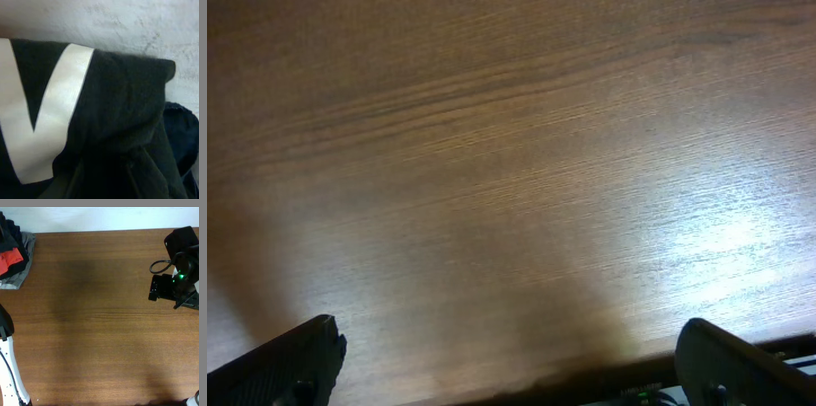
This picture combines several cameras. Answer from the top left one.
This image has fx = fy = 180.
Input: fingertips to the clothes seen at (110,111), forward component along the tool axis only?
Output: About 0.3 inches along the axis.
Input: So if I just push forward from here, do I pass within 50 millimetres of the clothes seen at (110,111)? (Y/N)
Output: Y
